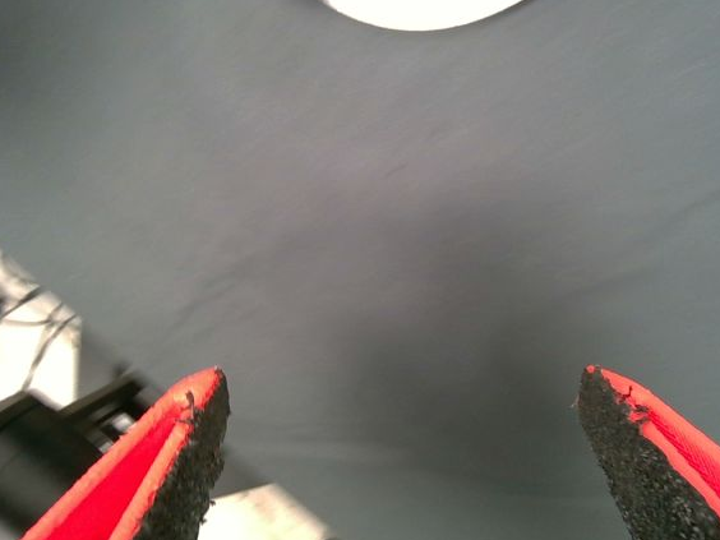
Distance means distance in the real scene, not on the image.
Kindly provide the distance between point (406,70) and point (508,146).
Around 4.7 centimeters

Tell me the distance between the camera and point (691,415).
Around 19.4 centimeters

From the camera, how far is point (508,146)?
Around 18.1 centimeters

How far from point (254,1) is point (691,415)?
Around 23.4 centimeters

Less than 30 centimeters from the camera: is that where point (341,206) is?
Yes

